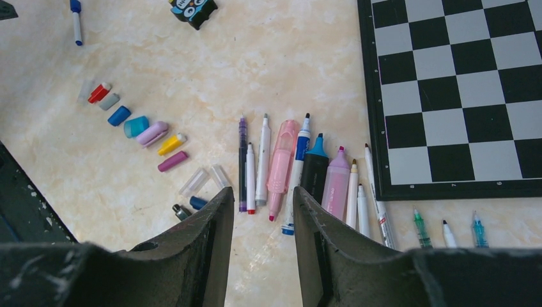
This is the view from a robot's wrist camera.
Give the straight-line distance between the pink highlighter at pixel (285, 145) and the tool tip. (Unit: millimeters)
175 mm
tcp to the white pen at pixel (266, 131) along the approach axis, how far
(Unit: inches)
6.1 in
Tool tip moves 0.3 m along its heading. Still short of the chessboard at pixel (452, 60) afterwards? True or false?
false
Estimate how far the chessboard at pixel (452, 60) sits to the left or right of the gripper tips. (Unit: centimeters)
19.1 cm to the right
